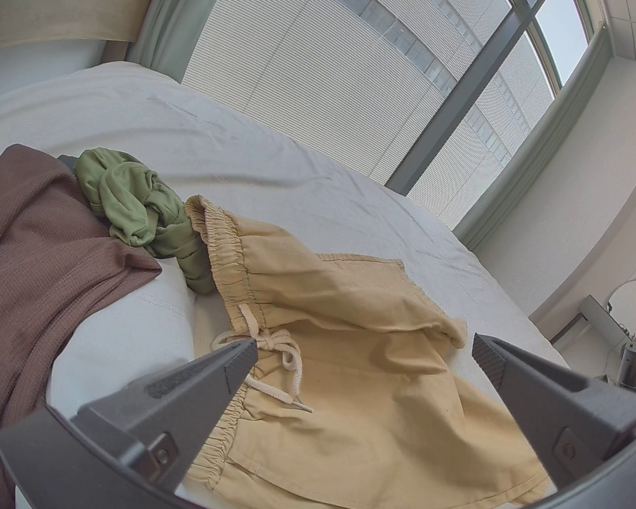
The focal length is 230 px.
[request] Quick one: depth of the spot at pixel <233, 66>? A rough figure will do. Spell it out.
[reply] eighty-five centimetres
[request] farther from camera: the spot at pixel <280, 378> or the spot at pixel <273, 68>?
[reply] the spot at pixel <273, 68>
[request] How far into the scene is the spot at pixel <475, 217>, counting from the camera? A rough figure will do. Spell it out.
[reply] one hundred fifty-four centimetres
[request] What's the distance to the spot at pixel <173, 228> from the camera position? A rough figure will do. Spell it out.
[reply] twenty-one centimetres
